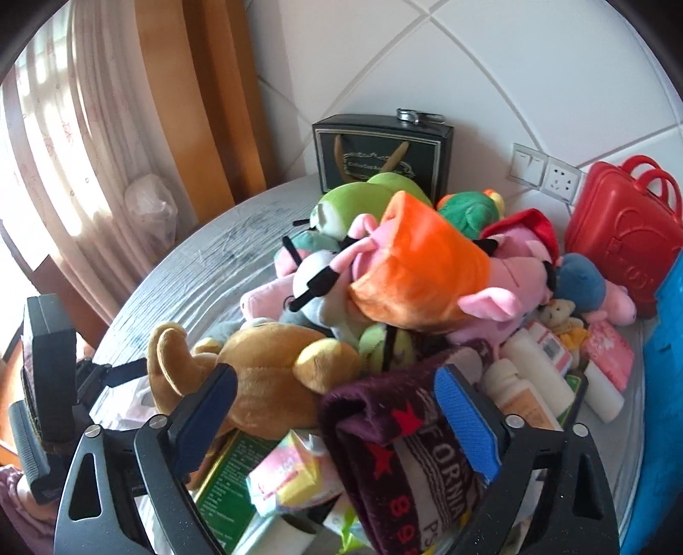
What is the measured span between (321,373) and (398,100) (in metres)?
0.561

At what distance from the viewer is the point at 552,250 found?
210 millimetres

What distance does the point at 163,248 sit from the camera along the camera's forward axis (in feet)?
3.913

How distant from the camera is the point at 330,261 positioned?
0.221m

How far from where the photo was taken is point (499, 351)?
0.715 ft

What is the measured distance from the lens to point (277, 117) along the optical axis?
23.91 inches

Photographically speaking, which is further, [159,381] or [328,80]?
[328,80]

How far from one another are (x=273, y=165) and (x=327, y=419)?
72.1 cm

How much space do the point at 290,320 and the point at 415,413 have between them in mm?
166

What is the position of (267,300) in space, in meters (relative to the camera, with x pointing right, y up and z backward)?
(-0.075, -0.010, -0.280)

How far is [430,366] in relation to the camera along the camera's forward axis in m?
0.145

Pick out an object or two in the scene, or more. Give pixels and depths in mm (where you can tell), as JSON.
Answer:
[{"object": "dark purple printed cloth", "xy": [405, 427], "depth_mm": 119}, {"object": "blue bin", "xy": [670, 341]}, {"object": "orange plush", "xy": [418, 264], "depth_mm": 168}, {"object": "black gift box", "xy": [379, 157], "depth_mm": 457}, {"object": "red case", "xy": [619, 230]}]

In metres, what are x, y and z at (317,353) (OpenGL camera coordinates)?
(-0.011, -0.036, -0.151)

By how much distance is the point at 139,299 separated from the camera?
1.429 feet

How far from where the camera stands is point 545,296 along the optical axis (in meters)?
0.197

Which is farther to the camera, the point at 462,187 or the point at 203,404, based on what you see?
the point at 462,187

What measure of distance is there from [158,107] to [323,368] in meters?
0.966

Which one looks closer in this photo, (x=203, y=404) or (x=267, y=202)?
(x=203, y=404)
